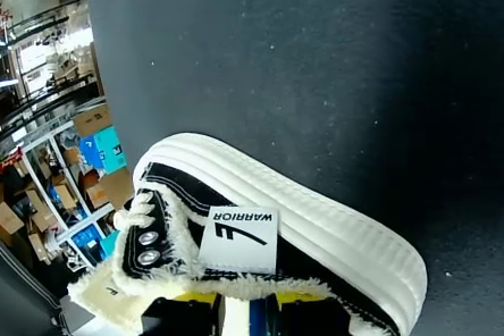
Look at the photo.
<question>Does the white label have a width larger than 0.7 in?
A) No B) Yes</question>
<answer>B</answer>
